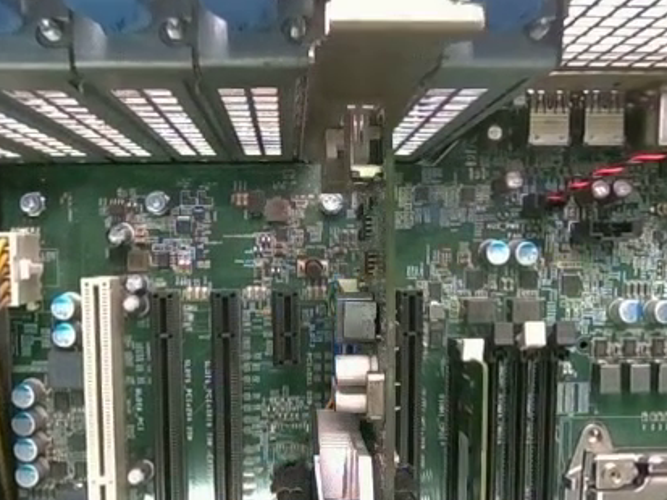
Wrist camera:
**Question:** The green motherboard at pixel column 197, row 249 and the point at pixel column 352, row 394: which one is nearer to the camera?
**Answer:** It looks like the point at pixel column 352, row 394 is nearer.

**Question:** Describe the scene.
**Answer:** The inside of a computer is seen from above, with a green circuit board covered in small components. Several long slots, mostly black and one cream, run up the board, and an add-in card stands upright near the middle. Metal slot covers with mesh vents line the top, and part of a metal socket frame shows at the lower right.

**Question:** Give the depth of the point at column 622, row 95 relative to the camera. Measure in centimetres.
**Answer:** 20.7 centimeters from the camera.

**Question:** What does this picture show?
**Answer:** It shows the inside of a computer, with a green circuit board, expansion slots and a card standing upright in the middle.

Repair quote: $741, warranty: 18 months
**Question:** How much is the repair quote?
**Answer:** The repair quote is $741.

